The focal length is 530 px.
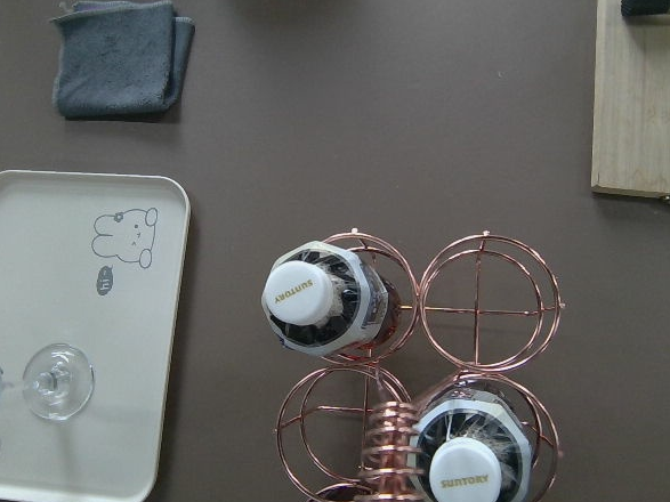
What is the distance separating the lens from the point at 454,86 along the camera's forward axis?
0.518 metres

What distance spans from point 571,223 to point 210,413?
14.61 inches

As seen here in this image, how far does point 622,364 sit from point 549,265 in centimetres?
10.4

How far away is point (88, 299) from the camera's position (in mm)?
513

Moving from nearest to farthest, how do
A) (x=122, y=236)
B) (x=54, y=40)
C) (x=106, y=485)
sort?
(x=106, y=485)
(x=122, y=236)
(x=54, y=40)

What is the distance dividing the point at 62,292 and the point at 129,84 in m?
0.218

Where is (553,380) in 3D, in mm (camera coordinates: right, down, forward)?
(190, 113, 457)

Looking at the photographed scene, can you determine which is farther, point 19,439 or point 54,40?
point 54,40

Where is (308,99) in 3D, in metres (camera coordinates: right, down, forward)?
(-0.026, -0.151, 0.531)

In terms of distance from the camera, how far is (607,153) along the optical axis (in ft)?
1.574

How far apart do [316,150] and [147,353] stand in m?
0.250

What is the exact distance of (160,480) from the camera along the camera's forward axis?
47.5 cm

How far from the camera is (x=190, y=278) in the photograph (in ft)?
1.666

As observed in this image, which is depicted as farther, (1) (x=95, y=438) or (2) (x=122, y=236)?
(2) (x=122, y=236)

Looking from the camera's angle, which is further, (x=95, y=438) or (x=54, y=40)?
(x=54, y=40)

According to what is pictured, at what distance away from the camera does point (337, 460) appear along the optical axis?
1.519 feet

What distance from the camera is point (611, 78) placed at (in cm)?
49.5

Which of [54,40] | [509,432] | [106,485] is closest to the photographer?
[509,432]

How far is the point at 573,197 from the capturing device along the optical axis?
0.485 m

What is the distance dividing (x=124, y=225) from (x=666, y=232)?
505mm

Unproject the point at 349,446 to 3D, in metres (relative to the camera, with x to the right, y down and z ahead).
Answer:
(0.013, 0.172, 0.464)

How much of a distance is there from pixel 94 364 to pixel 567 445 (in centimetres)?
43.1

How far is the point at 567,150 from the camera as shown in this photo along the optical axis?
49.4 cm
